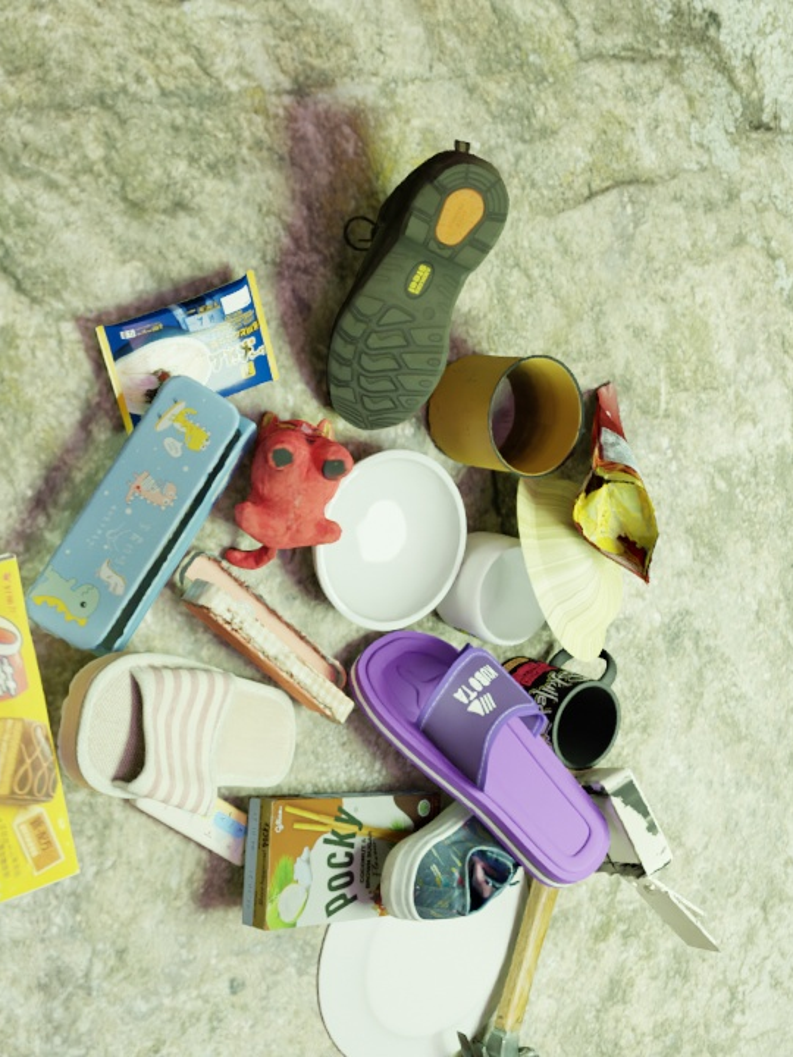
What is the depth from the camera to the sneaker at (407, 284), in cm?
106.7
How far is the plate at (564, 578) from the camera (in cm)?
118.7
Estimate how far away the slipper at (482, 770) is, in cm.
111.9
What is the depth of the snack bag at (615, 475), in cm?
119.7
